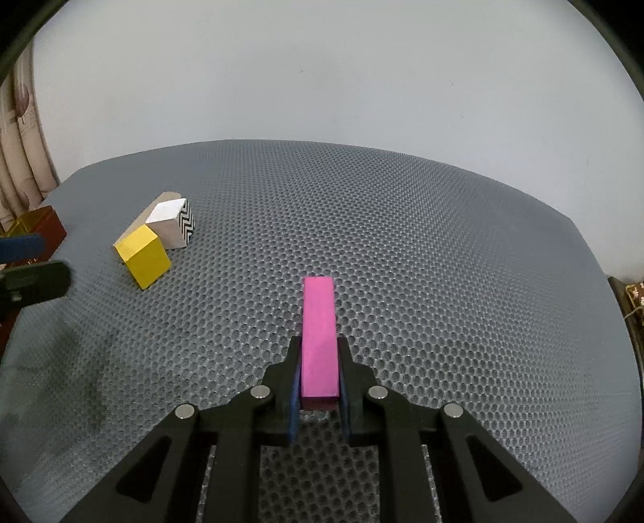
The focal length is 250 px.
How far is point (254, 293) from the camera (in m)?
0.181
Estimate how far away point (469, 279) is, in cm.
19.9
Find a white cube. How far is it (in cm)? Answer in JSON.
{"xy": [171, 220], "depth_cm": 19.1}
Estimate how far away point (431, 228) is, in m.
0.243
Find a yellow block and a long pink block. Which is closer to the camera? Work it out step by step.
Yellow block: pixel (141, 251), depth ≈ 16.7 cm
Long pink block: pixel (320, 376), depth ≈ 9.6 cm
Compare the depths: 9.6 < 16.7
Answer: long pink block
